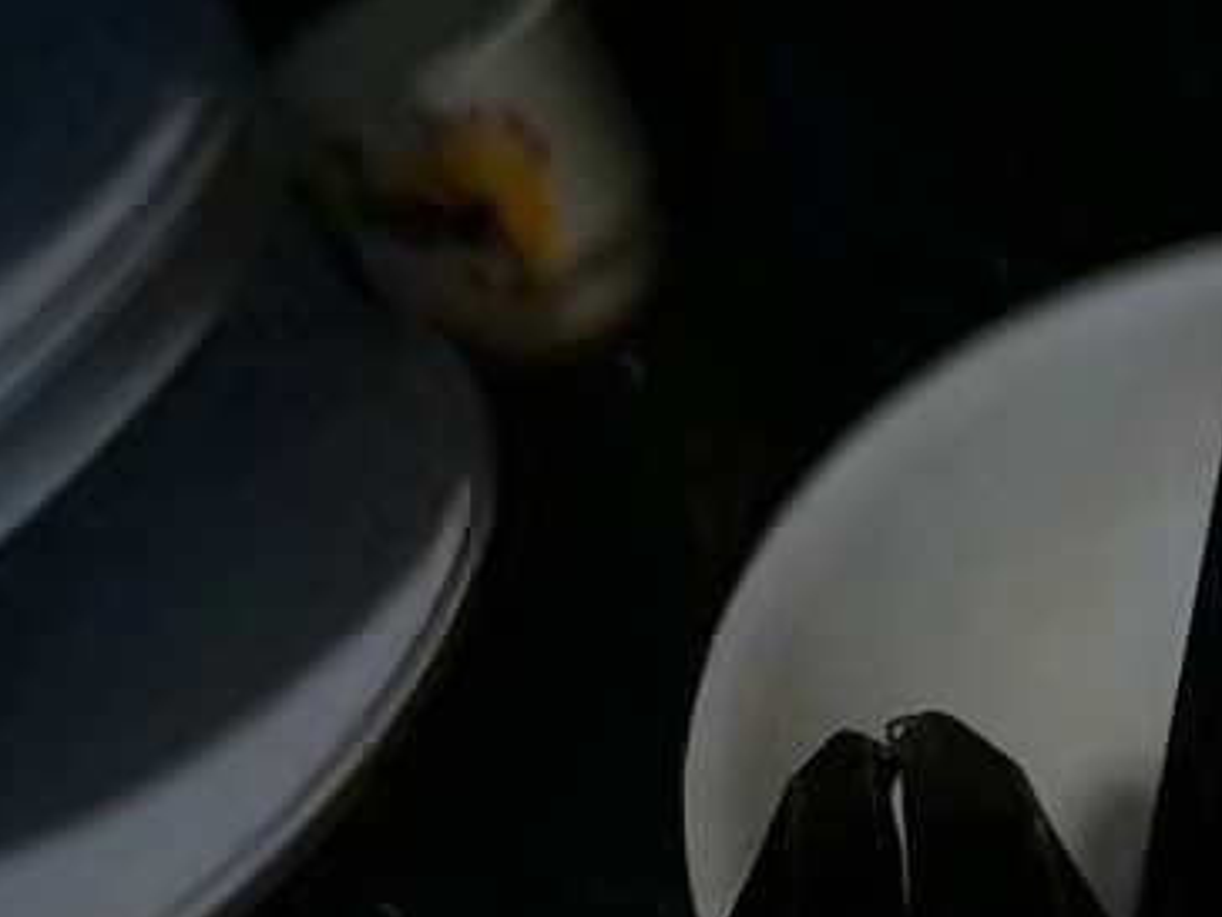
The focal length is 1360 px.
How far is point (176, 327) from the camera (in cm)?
22.9
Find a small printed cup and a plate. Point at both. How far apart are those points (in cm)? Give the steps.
Small printed cup: pixel (475, 159), depth: about 31.1 cm
Plate: pixel (21, 807), depth: about 28.5 cm
Difference in the image plane: about 17.1 cm
Depth difference = 31.1 - 28.5 = 2.6 cm
Total distance = sqrt(difference in the image plane^2 + depth difference^2) = sqrt(17.1^2 + 2.6^2) = 17.3 cm
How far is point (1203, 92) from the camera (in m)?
0.335
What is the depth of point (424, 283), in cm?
33.7
